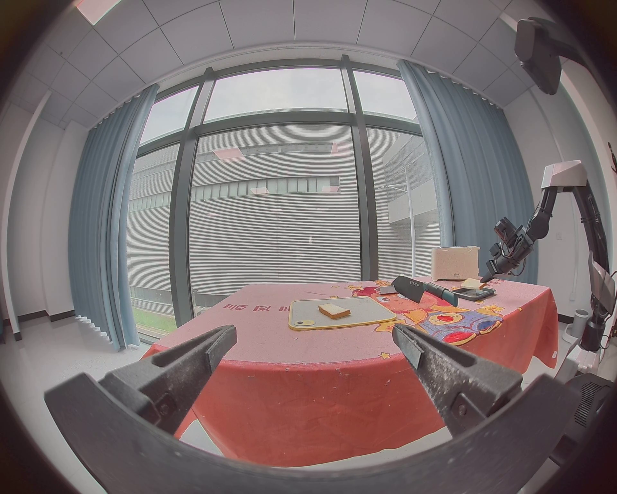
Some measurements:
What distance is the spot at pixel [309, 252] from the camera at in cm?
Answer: 122 cm
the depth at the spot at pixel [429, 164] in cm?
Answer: 109 cm
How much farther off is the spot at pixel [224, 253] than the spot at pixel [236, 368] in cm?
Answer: 102 cm
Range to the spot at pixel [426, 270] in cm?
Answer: 120 cm
